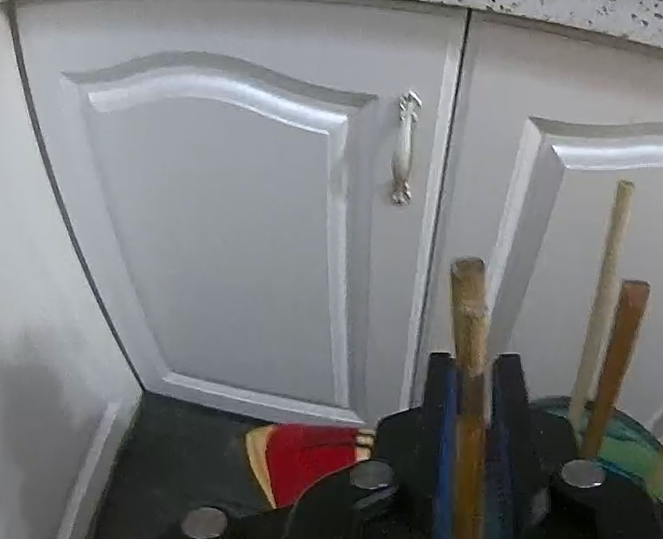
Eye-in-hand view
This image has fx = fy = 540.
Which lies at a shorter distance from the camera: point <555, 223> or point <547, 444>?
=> point <547, 444>
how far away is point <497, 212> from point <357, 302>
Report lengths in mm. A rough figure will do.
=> 200
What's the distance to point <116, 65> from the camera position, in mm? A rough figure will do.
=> 457
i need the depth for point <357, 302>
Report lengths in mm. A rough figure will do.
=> 604
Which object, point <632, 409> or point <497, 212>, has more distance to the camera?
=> point <632, 409>
